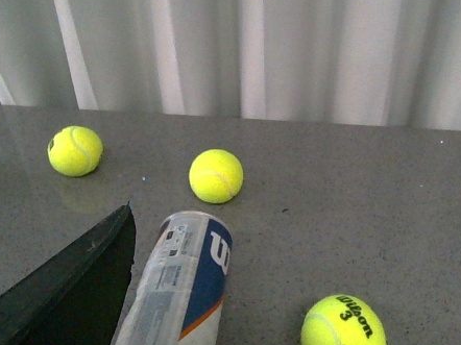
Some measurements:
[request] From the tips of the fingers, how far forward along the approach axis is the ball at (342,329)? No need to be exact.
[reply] ~120 mm.
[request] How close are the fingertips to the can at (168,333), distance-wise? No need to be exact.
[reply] ~230 mm.
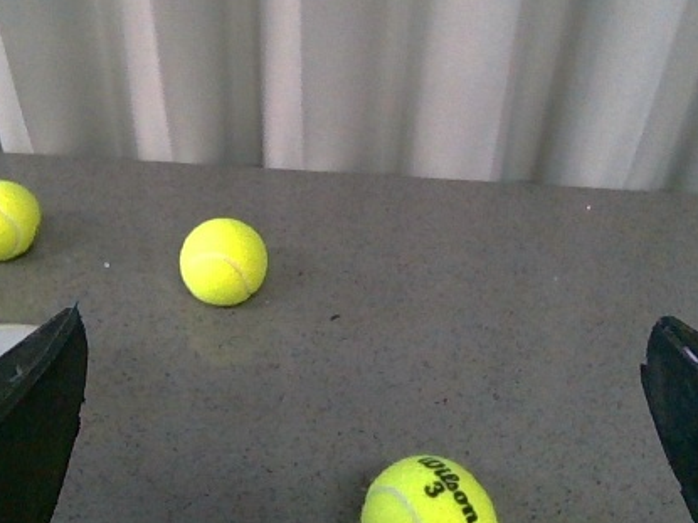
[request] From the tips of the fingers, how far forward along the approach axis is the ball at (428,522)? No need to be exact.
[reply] ~114 mm.
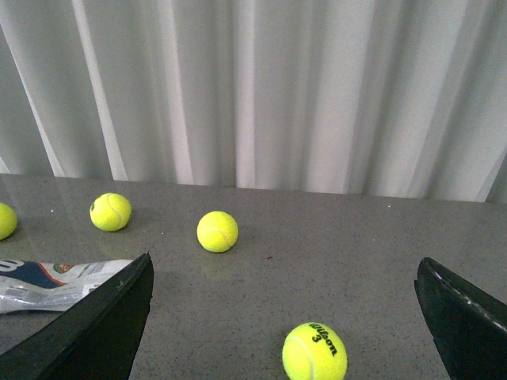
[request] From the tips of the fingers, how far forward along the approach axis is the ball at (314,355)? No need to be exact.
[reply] ~113 mm.
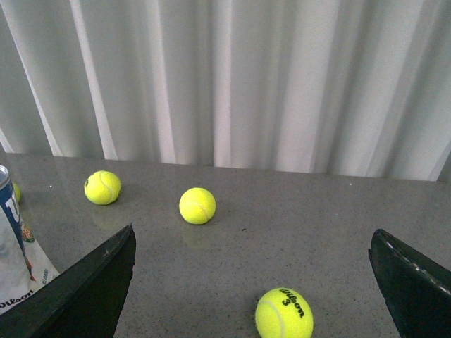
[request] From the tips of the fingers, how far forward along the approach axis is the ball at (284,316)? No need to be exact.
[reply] ~112 mm.
